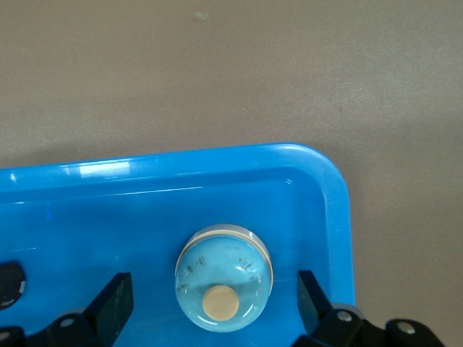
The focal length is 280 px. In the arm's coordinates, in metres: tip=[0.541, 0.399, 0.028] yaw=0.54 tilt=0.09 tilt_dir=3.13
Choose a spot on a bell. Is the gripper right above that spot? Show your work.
Bell: pixel (225, 277)
Spot straight below the gripper: (214, 276)
Gap right in the image ~ 0.007 m
Gap up in the image ~ 0.003 m
Image right, in the arm's axes = (cos(yaw), sin(yaw)) = (cos(0.54), sin(0.54)) = (0.858, 0.514)
Image up, in the arm's axes = (-sin(yaw), cos(yaw)) = (-0.514, 0.858)
Move = gap right * image right + gap up * image up = 0.007 * (0.858, 0.514) + 0.003 * (-0.514, 0.858) = (0.004, 0.006) m
Target = tip + move = (0.541, 0.399) + (0.004, 0.006) = (0.545, 0.405) m
Distance to move = sqrt(0.004**2 + 0.006**2) = 0.007 m
Lined up (within 0.02 m)? 0.007 < 0.02, so yes
